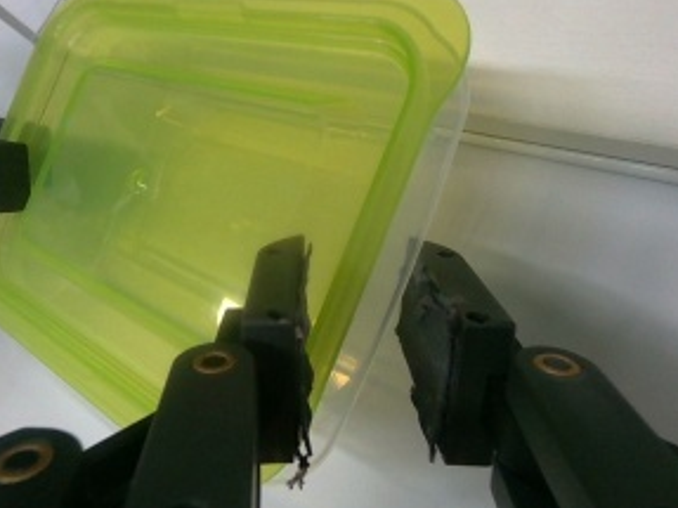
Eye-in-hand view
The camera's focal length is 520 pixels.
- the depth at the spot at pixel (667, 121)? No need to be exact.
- 127 mm
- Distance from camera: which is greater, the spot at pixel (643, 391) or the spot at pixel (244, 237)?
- The spot at pixel (244, 237)
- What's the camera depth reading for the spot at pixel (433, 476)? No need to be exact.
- 130 mm
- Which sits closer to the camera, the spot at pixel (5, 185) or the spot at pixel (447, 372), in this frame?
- The spot at pixel (447, 372)
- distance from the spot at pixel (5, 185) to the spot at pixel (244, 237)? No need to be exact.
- 83 mm
